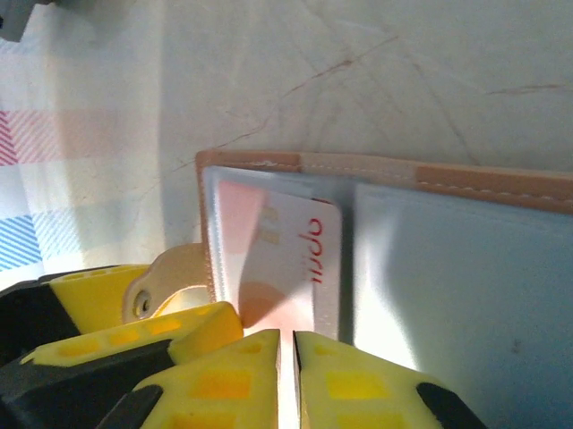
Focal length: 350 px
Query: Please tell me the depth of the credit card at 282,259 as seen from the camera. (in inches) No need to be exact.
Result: 4 in.
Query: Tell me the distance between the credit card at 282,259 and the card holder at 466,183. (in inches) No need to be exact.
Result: 2 in.
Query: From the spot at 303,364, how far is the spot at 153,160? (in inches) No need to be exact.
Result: 6 in.
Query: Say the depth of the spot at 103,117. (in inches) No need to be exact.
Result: 9 in.
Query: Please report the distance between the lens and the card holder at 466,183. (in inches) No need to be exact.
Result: 3 in.
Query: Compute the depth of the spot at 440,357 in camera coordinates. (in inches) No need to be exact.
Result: 3 in.
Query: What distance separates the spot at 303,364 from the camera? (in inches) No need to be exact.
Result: 3 in.
